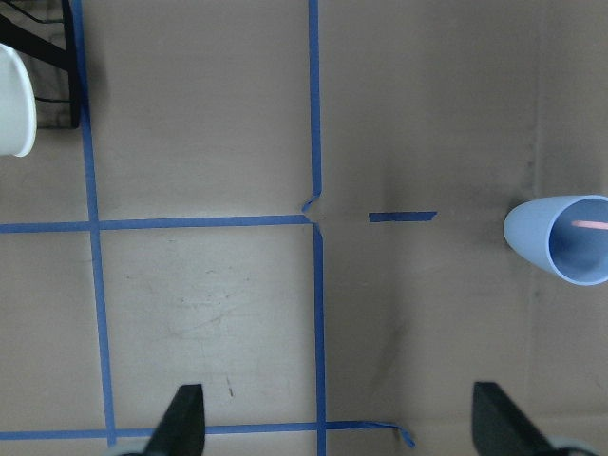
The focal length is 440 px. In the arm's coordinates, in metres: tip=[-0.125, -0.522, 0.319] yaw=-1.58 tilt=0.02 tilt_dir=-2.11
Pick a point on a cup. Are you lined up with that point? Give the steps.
Cup: pixel (560, 237)
Where the gripper would land: (311, 247)
Offset right in the image ≈ 0.264 m
Offset up in the image ≈ 0.011 m
Image right, in the arm's axes = (cos(yaw), sin(yaw)) = (cos(-1.58), sin(-1.58)) = (-0.009, -1.000)
Image up, in the arm's axes = (-sin(yaw), cos(yaw)) = (1.000, -0.009)
Move = offset right × image right + offset up × image up = 0.264 × (-0.009, -1.000) + 0.011 × (1.000, -0.009) = (0.009, -0.264) m
Goal = tip + move = (-0.125, -0.522) + (0.009, -0.264) = (-0.116, -0.786) m
Distance to move = √(0.009² + (-0.264)²) = 0.264 m
Lined up (within 0.02 m)? 0.264 ≥ 0.02, so no
